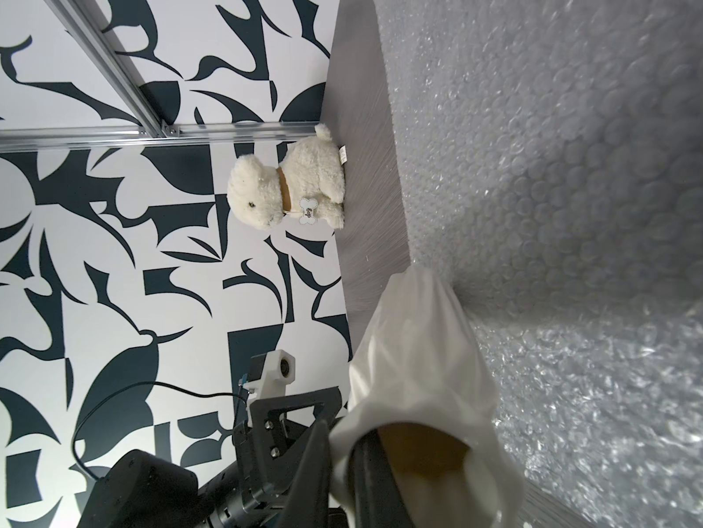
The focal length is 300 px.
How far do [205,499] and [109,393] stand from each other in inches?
21.62

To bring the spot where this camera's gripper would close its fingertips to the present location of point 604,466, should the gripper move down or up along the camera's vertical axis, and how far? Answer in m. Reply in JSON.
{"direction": "down", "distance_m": 0.035}

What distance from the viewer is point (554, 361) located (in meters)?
0.155

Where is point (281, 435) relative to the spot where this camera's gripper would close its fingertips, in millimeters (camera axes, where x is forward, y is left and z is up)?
(151, 58, -82)

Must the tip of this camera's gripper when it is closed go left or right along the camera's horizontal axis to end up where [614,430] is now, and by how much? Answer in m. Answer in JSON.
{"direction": "right", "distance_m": 0.115}

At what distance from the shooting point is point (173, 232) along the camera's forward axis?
71.6 cm

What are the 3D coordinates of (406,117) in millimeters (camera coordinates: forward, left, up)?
(287, -53, 132)

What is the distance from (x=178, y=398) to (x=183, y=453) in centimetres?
11.1

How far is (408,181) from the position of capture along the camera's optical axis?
0.983ft

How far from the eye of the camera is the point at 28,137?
0.651 m

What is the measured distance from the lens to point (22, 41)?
1.549 ft

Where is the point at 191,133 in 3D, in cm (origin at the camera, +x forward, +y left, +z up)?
(74.8, 40.6, 30.8)

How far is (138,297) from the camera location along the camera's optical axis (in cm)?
67.7

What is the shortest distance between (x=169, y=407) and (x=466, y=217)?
745mm

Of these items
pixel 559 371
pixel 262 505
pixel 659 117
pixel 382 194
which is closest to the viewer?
pixel 659 117

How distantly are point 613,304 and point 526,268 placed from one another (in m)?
0.046

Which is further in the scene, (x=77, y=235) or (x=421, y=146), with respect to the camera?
(x=77, y=235)

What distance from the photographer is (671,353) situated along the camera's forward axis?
0.107m

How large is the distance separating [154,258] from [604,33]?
0.815 m

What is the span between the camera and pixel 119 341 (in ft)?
2.150

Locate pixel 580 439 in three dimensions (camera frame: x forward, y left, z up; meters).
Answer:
(0.146, -0.113, -0.080)

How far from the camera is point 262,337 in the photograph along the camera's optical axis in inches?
28.85

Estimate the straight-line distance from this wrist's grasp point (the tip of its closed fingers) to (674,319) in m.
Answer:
0.119

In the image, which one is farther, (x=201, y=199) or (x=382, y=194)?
(x=201, y=199)

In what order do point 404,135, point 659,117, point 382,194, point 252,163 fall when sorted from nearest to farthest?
point 659,117 < point 404,135 < point 382,194 < point 252,163

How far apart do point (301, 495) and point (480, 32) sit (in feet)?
0.744

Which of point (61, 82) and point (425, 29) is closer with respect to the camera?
point (425, 29)
